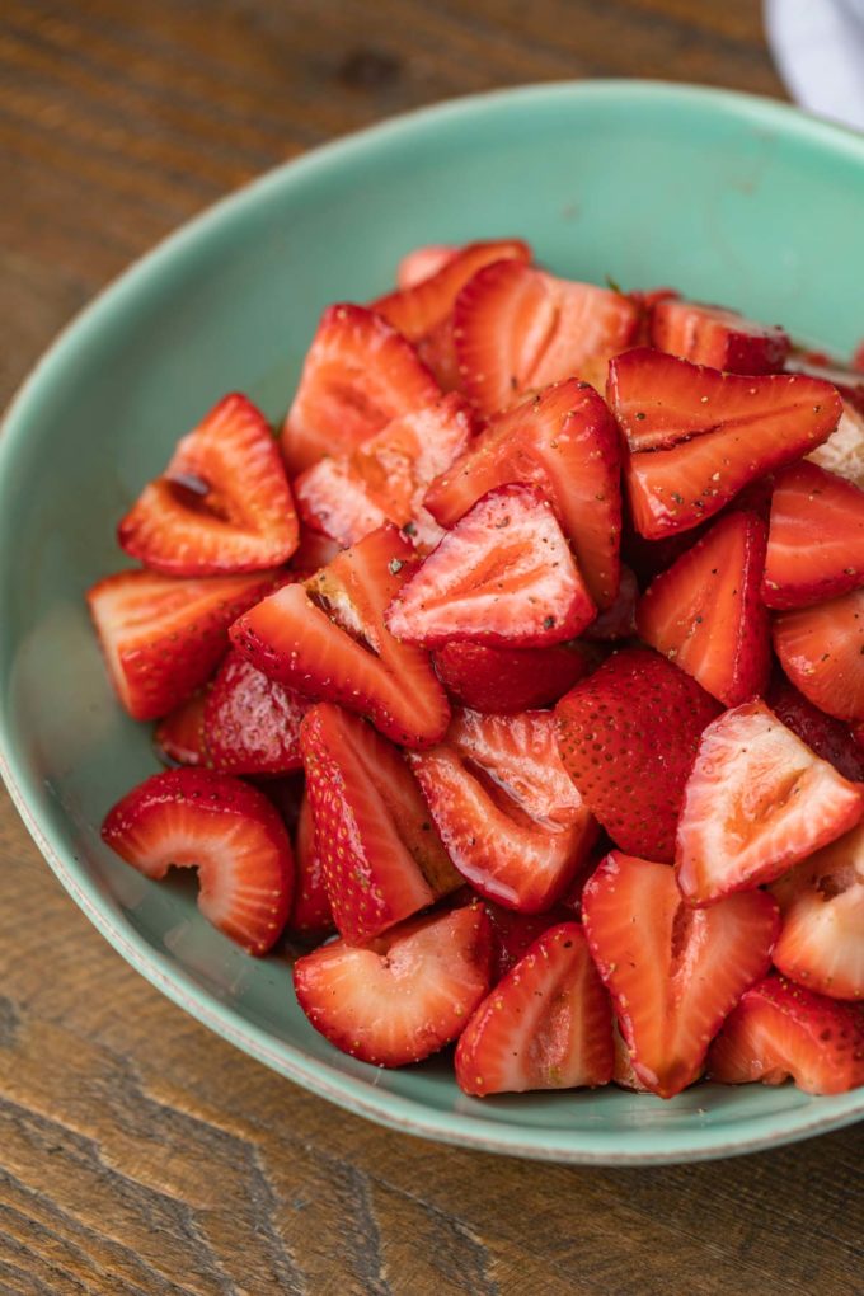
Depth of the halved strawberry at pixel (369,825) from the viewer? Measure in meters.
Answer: 0.336
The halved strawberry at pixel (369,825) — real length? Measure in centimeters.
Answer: 3.5
